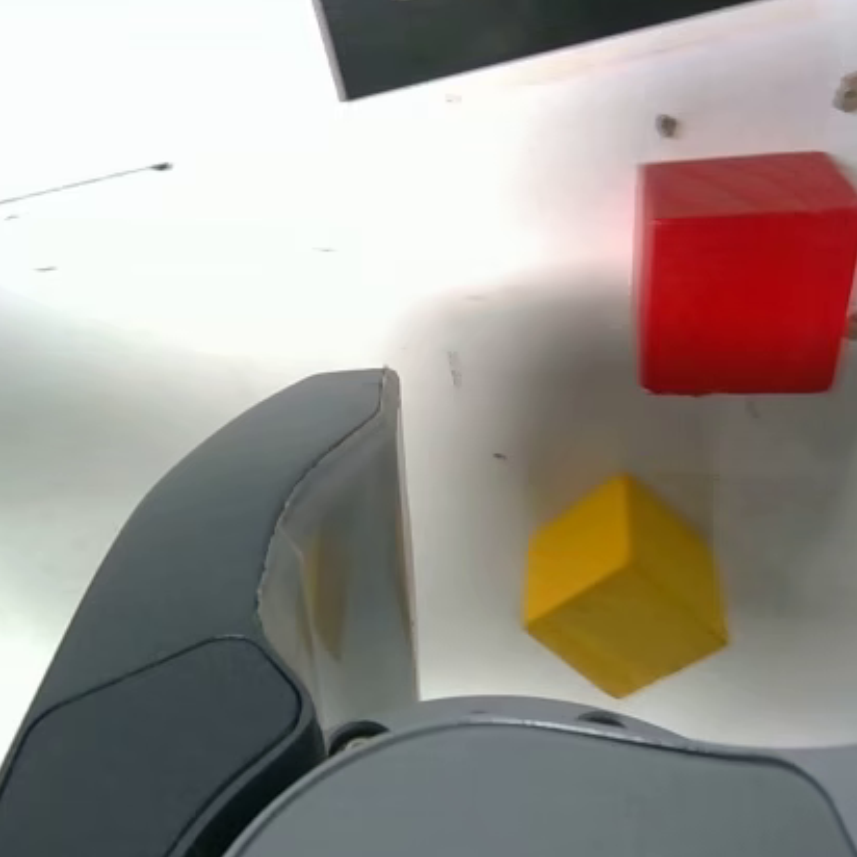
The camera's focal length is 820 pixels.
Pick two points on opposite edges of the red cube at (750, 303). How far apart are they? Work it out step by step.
True size ≈ 5.3 cm
Endpoints: (750, 157), (750, 394)
Size in the image = 394 − 157 = 237 px
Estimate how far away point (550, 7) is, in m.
0.175
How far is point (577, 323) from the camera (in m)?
0.216
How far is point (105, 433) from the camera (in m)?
0.271
